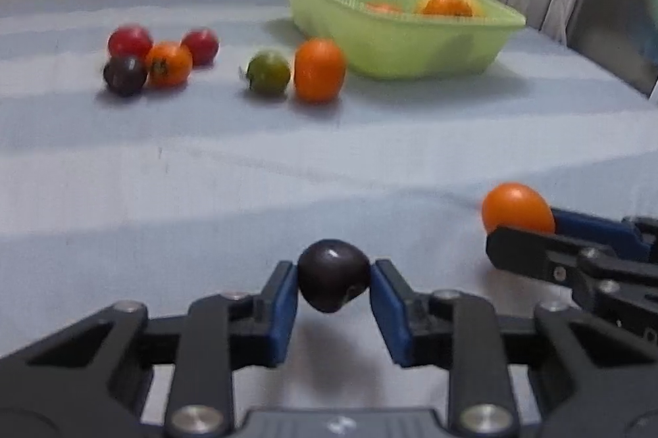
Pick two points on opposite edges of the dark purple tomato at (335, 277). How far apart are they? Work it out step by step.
Real size ≈ 2.1 cm
Endpoints: (312, 244), (351, 300)
Size in the image = √((351 − 312)² + (300 − 244)²) = 68 px
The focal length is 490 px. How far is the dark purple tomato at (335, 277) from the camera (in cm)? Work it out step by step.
Distance from the camera = focal length × real size ÷ size in the image = 490 × 2.1 ÷ 68 = 15.1 cm
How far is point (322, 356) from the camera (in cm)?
15.9
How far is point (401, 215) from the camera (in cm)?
22.7
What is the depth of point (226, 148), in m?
0.242
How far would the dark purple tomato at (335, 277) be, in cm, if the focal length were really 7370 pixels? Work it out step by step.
Distance from the camera = focal length × real size ÷ size in the image = 7370 × 2.1 ÷ 68 = 227.6 cm
